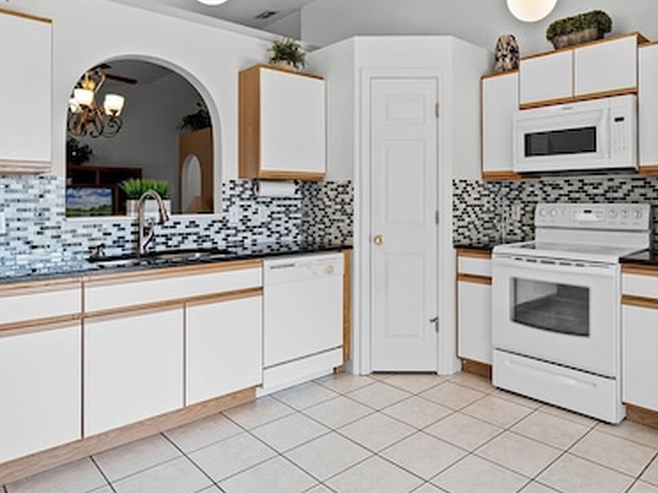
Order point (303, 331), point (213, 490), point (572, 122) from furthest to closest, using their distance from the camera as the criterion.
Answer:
1. point (303, 331)
2. point (572, 122)
3. point (213, 490)

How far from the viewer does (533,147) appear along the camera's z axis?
319cm

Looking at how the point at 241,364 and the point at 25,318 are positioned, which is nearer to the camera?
the point at 25,318

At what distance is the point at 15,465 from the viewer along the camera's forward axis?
2588mm

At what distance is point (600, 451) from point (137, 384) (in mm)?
2322

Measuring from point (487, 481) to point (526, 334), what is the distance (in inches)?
42.9

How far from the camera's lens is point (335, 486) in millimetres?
2344

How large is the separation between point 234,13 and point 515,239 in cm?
427

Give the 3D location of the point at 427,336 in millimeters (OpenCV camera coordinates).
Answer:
(704, 623, 3671)

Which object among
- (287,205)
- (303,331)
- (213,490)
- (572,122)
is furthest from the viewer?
(287,205)

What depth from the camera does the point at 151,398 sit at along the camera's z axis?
2904 mm

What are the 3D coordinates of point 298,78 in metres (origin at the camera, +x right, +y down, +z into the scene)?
(-0.21, -1.24, 3.77)

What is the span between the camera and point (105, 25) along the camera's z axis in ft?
10.8

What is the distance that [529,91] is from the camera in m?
3.20

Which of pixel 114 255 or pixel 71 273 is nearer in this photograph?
pixel 71 273

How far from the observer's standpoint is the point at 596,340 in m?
2.77

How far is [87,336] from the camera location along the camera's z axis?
2694 millimetres

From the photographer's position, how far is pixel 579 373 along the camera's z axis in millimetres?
2878

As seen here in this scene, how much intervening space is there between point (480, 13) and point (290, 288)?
2612 millimetres

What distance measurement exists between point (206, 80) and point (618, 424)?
338 centimetres

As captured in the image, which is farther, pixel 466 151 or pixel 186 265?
pixel 466 151

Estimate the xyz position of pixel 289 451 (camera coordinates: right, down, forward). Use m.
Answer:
(-0.17, 0.99, 2.70)

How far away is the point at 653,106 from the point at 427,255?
1.71 m
